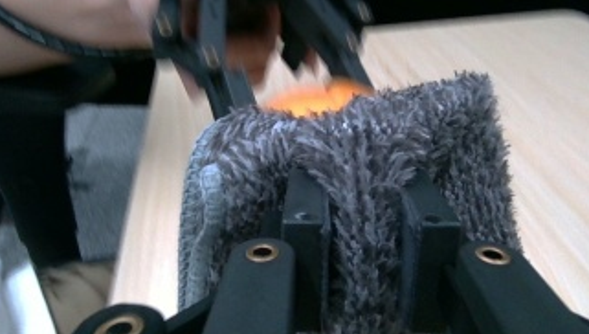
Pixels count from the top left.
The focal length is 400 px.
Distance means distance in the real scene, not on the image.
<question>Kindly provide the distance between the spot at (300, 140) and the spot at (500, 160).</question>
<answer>approx. 4.6 cm</answer>
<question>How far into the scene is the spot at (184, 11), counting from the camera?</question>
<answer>approx. 18.7 cm</answer>
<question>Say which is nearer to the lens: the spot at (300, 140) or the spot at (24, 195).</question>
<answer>the spot at (300, 140)</answer>
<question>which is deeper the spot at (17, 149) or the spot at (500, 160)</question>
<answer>the spot at (17, 149)</answer>
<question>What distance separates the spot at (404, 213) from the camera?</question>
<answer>approx. 7.9 cm</answer>
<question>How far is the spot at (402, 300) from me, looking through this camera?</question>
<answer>approx. 8.0 cm</answer>
